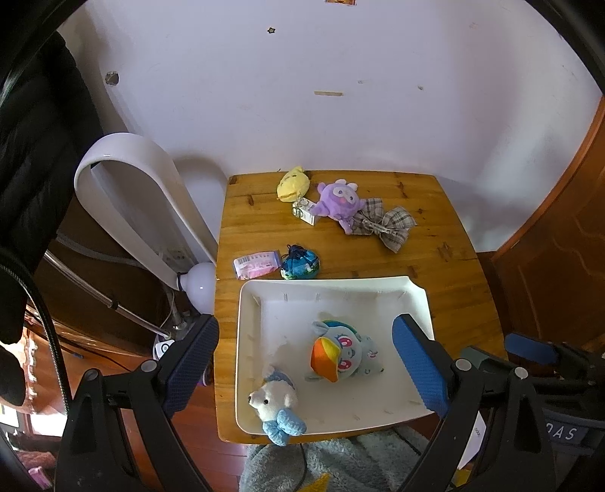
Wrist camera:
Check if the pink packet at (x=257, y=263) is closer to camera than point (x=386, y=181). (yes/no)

Yes.

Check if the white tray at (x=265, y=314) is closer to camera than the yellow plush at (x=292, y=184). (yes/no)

Yes.

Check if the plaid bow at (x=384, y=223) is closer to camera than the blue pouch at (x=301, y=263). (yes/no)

No.

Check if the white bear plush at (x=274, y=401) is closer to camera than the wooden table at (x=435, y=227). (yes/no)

Yes.

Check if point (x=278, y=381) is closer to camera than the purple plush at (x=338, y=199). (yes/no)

Yes.

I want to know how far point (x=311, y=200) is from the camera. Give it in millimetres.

Roughly 530 mm.

